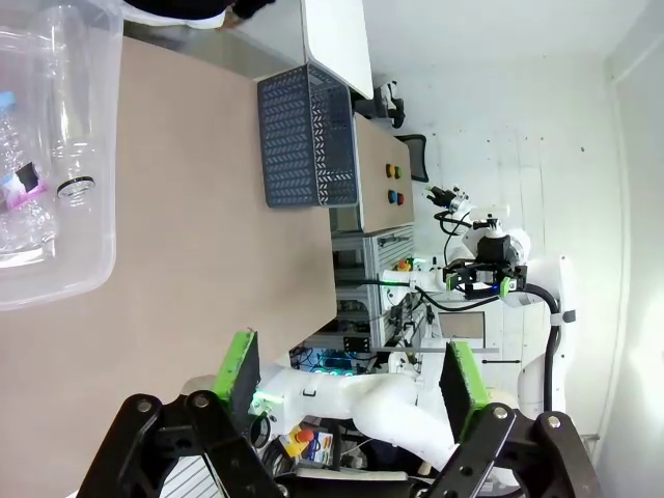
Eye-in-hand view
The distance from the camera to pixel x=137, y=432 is 8 cm.
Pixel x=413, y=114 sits 290 cm from the camera.
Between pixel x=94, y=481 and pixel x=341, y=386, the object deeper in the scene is pixel x=341, y=386.
